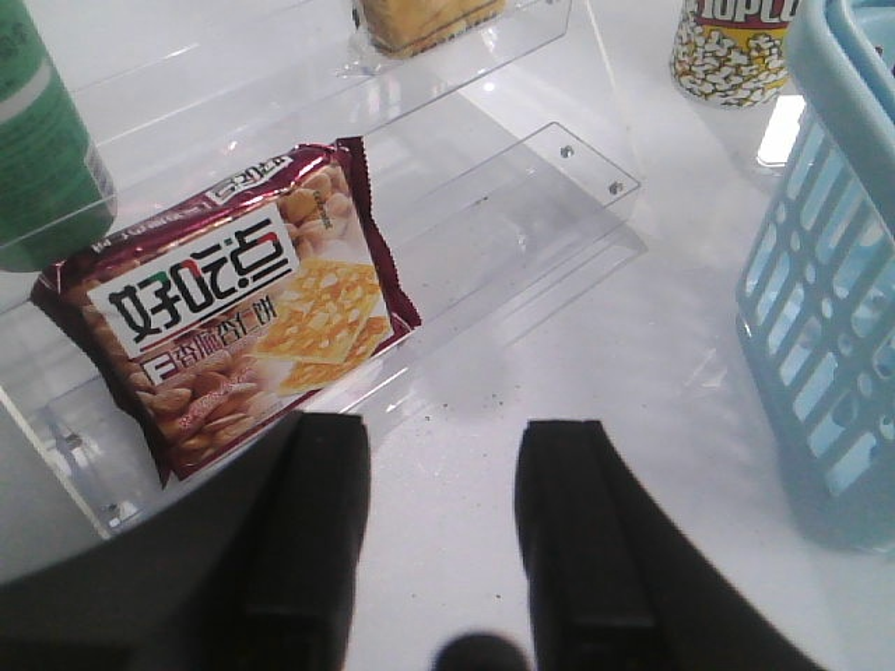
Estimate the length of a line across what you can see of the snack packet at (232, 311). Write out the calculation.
Actual size ≈ 13.5 cm
Opposite edges: (105, 378), (379, 235)
Size in the image = sqrt((379 - 105)^2 + (378 - 235)^2) = 309 px
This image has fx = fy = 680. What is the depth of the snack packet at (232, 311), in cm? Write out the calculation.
Depth = focal length * actual size / size in the image = 680 * 13.5 / 309 = 29.7 cm
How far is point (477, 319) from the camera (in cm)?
40.3
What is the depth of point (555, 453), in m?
0.104
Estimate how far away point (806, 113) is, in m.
0.309
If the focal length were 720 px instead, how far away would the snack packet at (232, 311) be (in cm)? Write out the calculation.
Depth = focal length * actual size / size in the image = 720 * 13.5 / 309 = 31.5 cm
